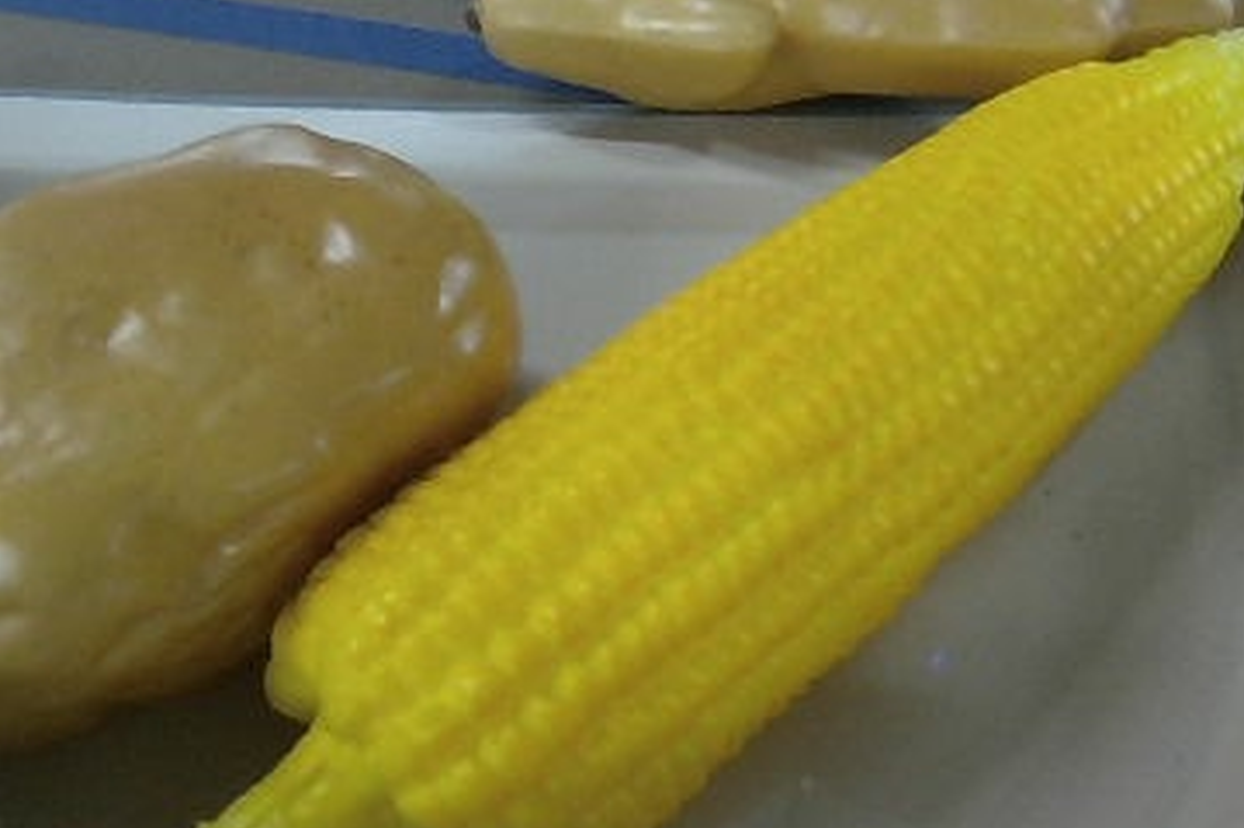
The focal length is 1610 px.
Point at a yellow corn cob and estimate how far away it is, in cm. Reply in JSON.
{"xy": [524, 663], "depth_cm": 17.2}
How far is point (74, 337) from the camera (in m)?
0.186
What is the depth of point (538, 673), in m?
0.173
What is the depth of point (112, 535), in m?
0.179
